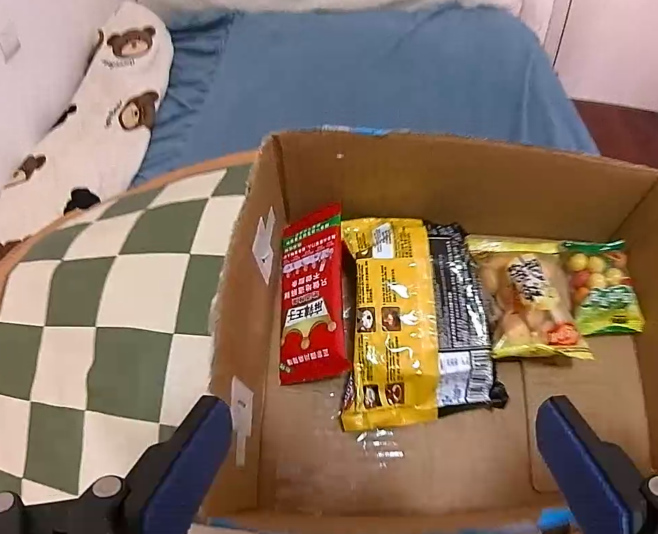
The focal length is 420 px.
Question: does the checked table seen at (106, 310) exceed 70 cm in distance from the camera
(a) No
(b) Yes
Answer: (a)

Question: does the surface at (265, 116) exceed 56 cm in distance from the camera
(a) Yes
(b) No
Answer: (a)

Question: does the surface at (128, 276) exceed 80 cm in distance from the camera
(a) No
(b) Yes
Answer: (a)

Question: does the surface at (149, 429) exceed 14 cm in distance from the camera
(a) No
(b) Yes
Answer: (b)

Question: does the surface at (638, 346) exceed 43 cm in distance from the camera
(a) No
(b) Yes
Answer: (a)

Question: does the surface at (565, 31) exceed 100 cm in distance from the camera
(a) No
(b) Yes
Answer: (b)

